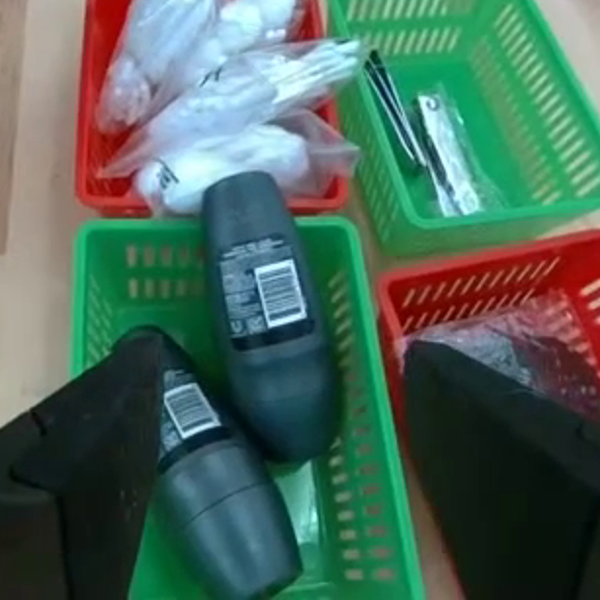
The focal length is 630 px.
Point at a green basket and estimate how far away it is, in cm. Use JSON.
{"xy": [137, 255], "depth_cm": 26.2}
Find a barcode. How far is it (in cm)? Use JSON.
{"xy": [276, 276], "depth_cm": 23.2}
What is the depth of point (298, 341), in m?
0.23
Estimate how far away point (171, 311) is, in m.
0.29
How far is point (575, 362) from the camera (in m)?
0.27
